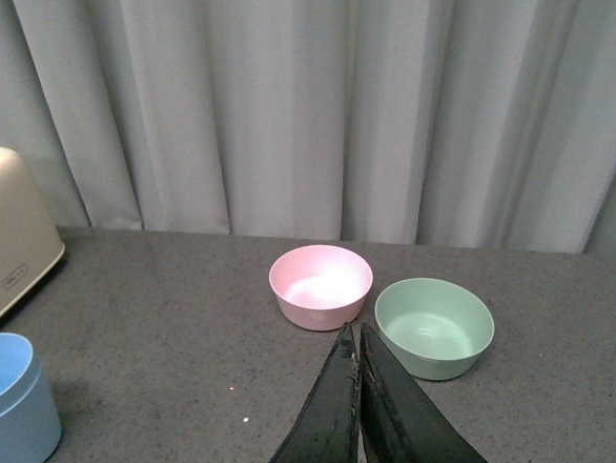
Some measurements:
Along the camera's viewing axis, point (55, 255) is fifty-seven centimetres out.
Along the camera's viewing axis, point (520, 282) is fifty-five centimetres out.
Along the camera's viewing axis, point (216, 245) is sixty-three centimetres out.
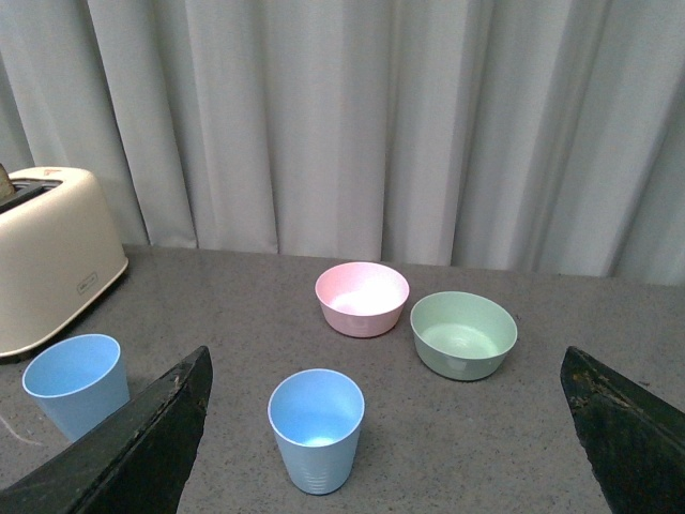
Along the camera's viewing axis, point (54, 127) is sixty-three centimetres out.
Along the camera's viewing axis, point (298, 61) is fifty-six centimetres out.
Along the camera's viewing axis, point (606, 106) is fifty-seven centimetres out.
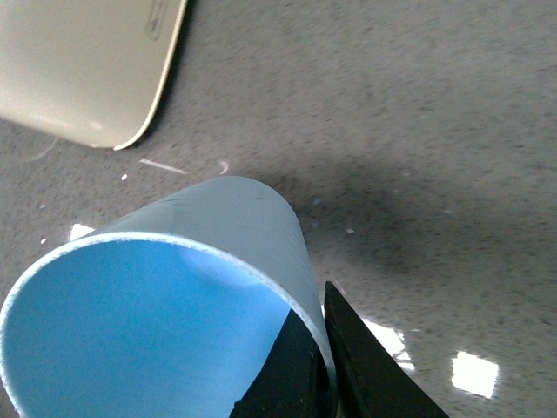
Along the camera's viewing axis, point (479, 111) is twenty-three centimetres out.
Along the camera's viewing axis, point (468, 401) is twenty-two centimetres out.
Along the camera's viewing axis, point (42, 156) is thirty-eight centimetres out.
